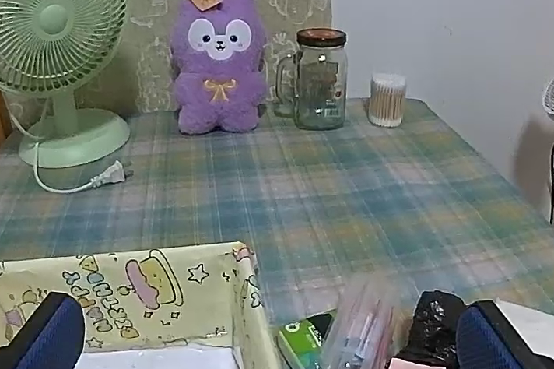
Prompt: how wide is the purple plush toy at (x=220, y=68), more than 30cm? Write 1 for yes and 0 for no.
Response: 0

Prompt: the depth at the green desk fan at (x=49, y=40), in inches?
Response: Roughly 19.7in from the viewpoint.

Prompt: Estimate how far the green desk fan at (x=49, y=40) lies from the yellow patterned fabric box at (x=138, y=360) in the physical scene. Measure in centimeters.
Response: Just about 37.2cm.

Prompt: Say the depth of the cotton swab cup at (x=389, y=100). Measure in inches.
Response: It's roughly 28.0in from the lens.

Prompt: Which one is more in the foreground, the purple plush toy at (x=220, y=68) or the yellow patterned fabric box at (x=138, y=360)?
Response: The yellow patterned fabric box, it seems.

